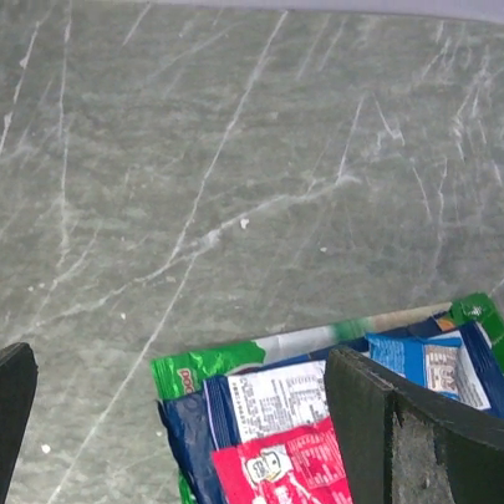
how far left or right do the fingers have to go to be in line with the small red packet @ (284, 479)
(in mm)
Answer: Right by 54mm.
Is the gap between the fingertips and the blue packet @ (184, 416) smaller than 500mm? (yes/no)
Answer: Yes.
how far from the green packet @ (179, 373) are the gripper tips right now
(in mm)
Answer: Roughly 250mm.
How far forward, along the gripper's axis, is the small red packet @ (284, 479) from the tips of the jaws? (in mm)
Answer: Roughly 18mm.
